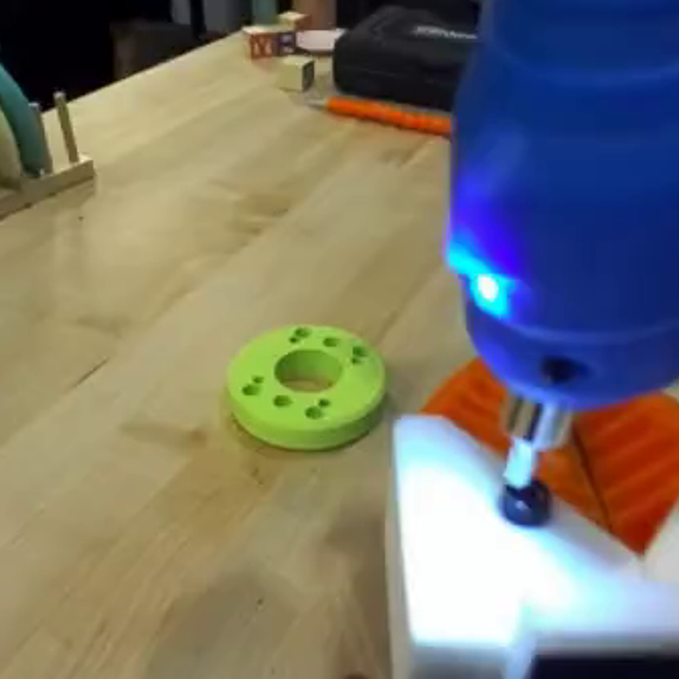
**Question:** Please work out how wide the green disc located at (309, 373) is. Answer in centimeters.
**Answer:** The green disc located at (309, 373) is approximately 8.5 cm in width.

